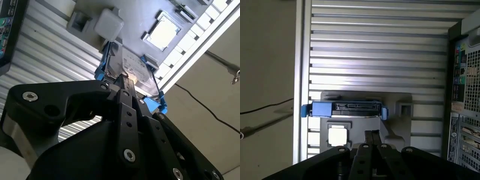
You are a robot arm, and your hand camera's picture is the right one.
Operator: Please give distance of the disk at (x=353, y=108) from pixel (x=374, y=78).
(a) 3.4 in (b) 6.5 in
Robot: (b) 6.5 in
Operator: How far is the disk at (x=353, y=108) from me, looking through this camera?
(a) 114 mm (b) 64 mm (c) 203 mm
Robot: (c) 203 mm
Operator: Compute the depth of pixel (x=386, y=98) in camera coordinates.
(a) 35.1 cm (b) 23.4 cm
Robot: (a) 35.1 cm
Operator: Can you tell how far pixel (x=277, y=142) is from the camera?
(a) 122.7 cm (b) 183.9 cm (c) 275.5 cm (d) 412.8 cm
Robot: (a) 122.7 cm
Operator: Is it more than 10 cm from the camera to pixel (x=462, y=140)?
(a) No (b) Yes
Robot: (b) Yes
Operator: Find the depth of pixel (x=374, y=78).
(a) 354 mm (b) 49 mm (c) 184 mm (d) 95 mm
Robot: (a) 354 mm
